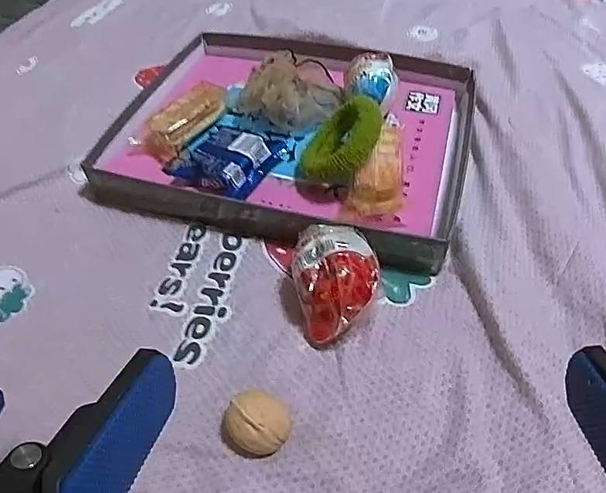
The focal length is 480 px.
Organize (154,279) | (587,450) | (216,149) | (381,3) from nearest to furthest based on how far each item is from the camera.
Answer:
(587,450), (154,279), (216,149), (381,3)

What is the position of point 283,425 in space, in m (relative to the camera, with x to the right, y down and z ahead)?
(-0.012, 0.092, 0.234)

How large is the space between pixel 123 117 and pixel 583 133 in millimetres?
446

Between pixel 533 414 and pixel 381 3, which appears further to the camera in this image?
pixel 381 3

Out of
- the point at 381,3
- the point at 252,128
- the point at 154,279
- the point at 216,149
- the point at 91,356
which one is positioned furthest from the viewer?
the point at 381,3

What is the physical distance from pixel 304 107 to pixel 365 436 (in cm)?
27.8

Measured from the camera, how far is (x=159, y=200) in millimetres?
365

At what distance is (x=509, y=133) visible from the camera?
15.76 inches

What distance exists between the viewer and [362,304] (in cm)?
27.2

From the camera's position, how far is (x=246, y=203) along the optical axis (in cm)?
33.3

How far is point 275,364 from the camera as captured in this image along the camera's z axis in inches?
10.95

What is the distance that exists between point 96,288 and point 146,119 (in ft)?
0.639

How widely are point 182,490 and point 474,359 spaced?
7.36 inches

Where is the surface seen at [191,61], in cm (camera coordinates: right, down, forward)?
(-13.0, -20.3, 49.5)

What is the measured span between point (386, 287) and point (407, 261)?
0.024m

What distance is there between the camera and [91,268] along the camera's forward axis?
0.339m

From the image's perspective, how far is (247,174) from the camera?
1.201ft

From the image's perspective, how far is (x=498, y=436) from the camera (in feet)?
0.772

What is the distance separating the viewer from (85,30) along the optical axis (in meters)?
0.578

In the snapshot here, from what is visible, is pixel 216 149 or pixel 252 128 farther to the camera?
pixel 252 128

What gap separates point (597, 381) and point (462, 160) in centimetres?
29.7

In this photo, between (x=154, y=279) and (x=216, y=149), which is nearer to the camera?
(x=154, y=279)

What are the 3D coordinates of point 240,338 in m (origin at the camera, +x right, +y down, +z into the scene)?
(-0.040, 0.057, 0.293)
